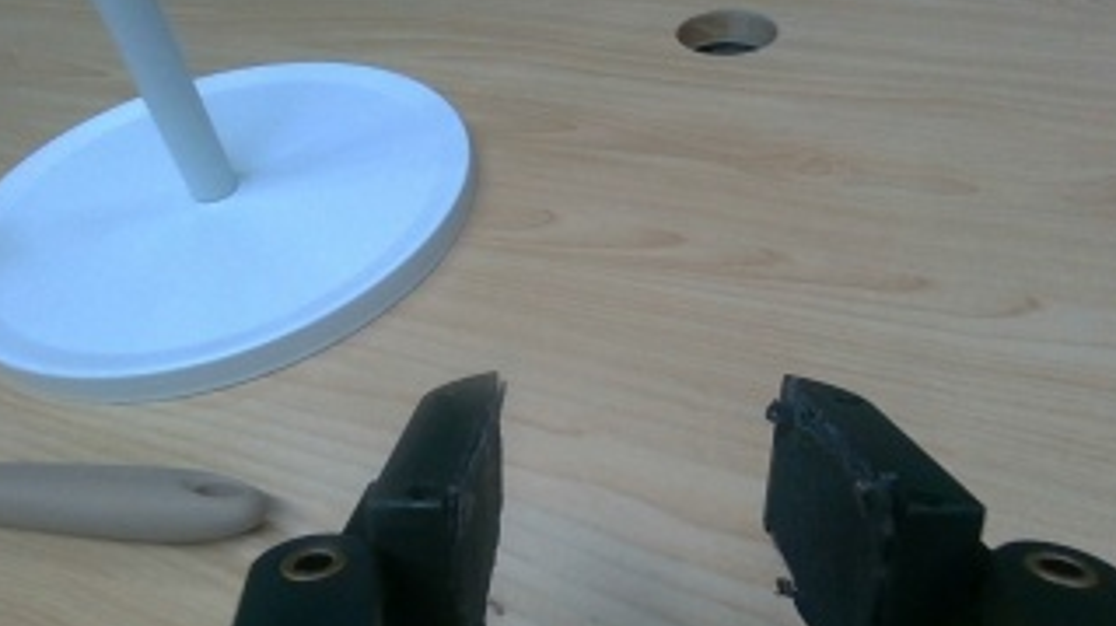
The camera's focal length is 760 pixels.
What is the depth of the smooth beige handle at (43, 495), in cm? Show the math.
Real size ≈ 1.7 cm
Edge pixels: (43, 466), (43, 529)
Size in pixels = 529 - 466 = 63 px
Distance from the camera = focal length · real size / size in pixels = 760 · 1.7 / 63 = 20.5 cm
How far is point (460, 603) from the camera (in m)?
0.077
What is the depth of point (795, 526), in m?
0.096
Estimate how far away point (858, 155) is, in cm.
30.3
